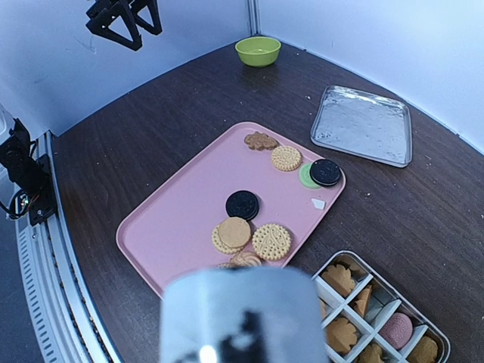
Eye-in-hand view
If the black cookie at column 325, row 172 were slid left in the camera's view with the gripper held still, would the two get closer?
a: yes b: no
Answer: a
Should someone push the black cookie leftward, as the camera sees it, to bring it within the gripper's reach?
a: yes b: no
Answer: a
